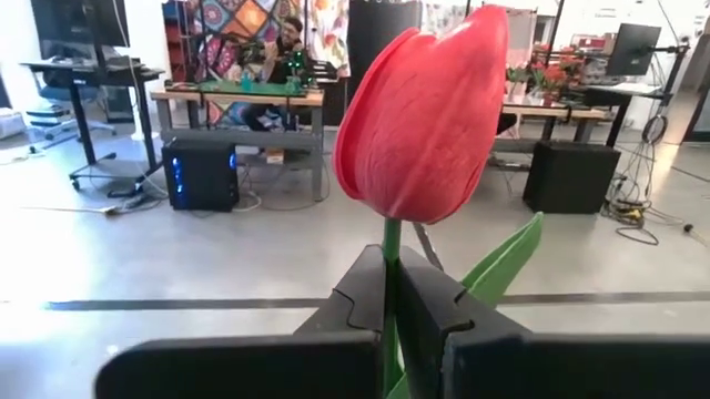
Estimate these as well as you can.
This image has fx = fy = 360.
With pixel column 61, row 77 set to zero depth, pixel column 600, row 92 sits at 0.73 metres.
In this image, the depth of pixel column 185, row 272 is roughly 2.13 metres.
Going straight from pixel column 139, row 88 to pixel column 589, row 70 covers 4.08 metres.
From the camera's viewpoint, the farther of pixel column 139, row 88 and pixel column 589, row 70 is pixel column 589, row 70.
